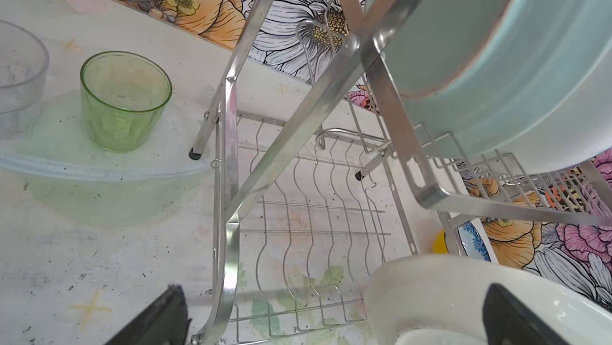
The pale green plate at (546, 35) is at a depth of 0.12 m.
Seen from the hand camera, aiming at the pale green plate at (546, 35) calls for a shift up.
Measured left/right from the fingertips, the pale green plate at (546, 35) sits 0.09 m to the right.
